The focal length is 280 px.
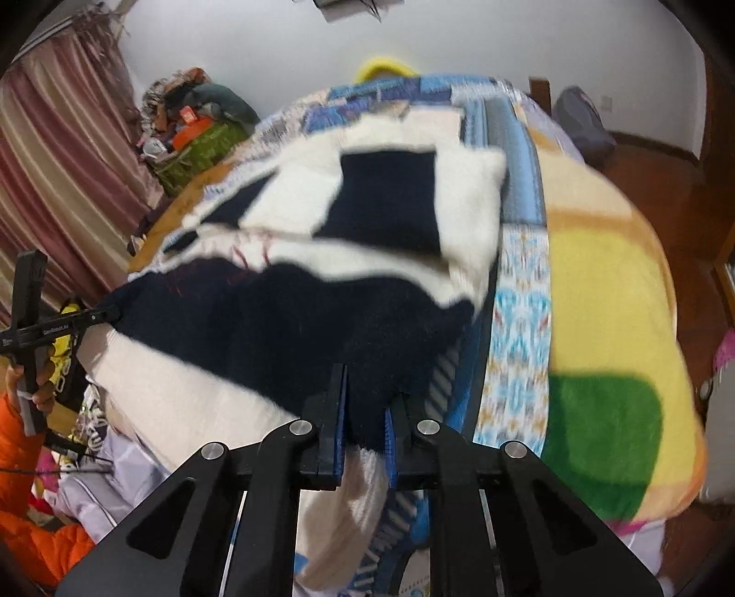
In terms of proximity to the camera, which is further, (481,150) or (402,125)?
(402,125)

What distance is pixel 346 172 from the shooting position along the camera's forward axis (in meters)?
0.26

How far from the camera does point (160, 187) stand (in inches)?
59.32

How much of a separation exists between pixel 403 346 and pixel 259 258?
146 millimetres

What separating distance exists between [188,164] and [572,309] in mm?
1887

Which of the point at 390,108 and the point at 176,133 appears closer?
the point at 390,108

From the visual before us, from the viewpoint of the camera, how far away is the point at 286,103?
1374mm

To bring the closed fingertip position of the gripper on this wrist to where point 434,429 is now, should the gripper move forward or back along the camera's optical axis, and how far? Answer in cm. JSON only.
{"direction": "back", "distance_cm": 5.3}

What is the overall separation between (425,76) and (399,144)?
553mm

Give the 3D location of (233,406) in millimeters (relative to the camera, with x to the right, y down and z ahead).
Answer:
(-69, 55, 137)

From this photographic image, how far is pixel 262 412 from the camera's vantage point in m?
0.13

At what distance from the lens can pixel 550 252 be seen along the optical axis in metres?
0.18

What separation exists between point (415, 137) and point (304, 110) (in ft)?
1.98

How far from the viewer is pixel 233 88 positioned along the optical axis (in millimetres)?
1287

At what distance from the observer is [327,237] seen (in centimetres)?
21.8

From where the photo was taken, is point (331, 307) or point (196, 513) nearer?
point (196, 513)

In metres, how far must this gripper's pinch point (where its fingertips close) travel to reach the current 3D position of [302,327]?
0.05

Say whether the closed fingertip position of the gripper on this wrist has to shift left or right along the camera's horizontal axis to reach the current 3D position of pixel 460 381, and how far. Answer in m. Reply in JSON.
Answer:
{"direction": "right", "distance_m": 0.059}

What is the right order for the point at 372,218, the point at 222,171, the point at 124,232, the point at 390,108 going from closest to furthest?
1. the point at 372,218
2. the point at 390,108
3. the point at 222,171
4. the point at 124,232

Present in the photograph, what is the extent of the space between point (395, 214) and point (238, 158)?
745 mm

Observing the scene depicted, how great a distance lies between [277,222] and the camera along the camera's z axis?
249mm

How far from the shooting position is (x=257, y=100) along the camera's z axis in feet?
4.49

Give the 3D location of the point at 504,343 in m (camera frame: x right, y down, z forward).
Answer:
(0.091, 0.024, 0.162)

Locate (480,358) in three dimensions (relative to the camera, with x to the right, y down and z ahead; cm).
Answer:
(7.4, 3.3, 16.0)

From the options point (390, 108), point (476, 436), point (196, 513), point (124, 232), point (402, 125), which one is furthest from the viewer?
point (124, 232)

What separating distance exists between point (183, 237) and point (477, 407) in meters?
0.40

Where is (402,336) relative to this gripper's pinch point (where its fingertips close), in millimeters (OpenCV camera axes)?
(19, -21, 3)
